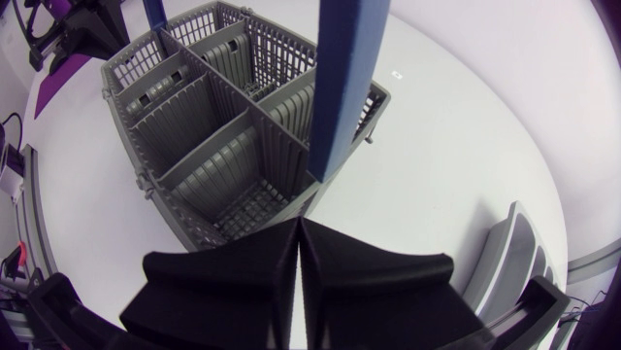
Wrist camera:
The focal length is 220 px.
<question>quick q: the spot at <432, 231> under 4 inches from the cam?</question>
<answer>no</answer>
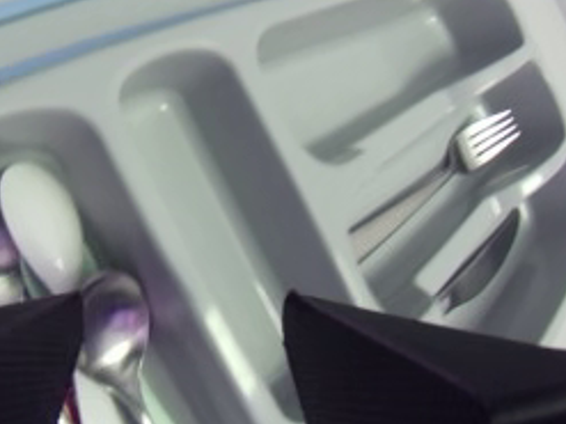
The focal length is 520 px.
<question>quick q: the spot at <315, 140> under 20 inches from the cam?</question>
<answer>yes</answer>
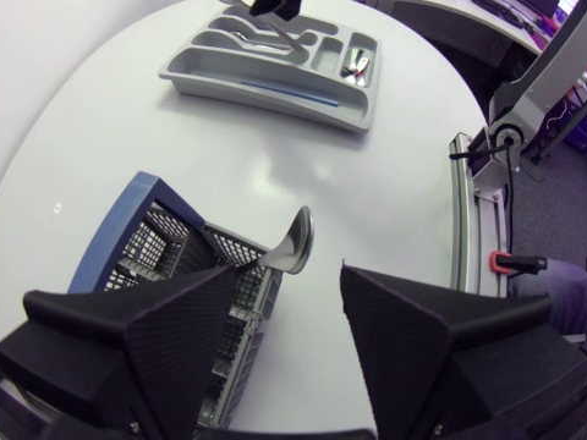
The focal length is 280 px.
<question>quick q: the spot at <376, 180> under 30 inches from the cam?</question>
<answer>yes</answer>
